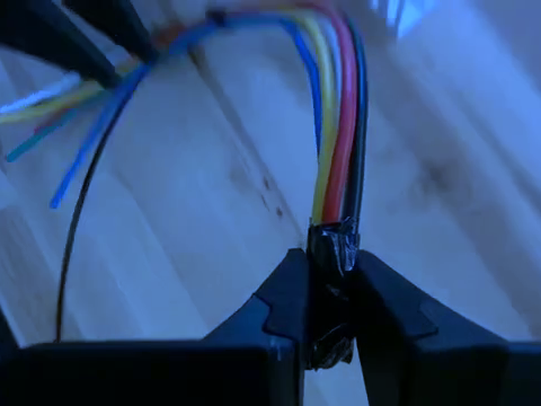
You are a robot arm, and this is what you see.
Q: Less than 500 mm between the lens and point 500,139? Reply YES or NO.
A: YES.
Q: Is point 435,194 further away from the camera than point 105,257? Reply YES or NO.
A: NO.
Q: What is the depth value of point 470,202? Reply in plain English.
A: It's roughly 222 mm from the lens.
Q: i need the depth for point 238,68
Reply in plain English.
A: Approximately 264 mm.
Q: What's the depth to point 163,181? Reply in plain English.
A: Around 273 mm.
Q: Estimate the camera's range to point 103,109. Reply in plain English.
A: Maybe 288 mm.
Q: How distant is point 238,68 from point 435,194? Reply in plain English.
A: Just about 161 mm.
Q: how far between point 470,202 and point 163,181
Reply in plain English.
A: 210 mm or so.
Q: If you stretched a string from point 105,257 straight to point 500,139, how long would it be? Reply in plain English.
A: Around 286 mm.
